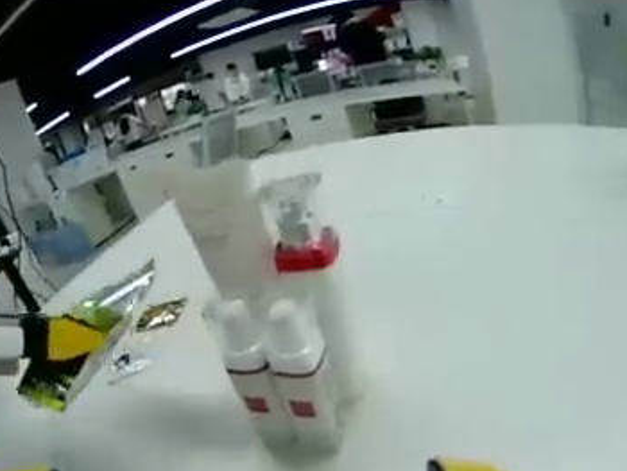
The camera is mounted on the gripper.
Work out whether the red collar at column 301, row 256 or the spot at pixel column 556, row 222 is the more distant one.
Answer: The spot at pixel column 556, row 222, it's more distant.
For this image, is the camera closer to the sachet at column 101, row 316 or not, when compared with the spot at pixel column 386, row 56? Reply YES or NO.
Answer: YES
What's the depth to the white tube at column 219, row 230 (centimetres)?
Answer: 23.0 cm.
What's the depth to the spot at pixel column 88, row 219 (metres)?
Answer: It's roughly 3.335 m from the lens.
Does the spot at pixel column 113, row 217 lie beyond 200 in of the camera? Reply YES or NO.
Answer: NO
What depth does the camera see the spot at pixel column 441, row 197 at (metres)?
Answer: That's 0.584 m.
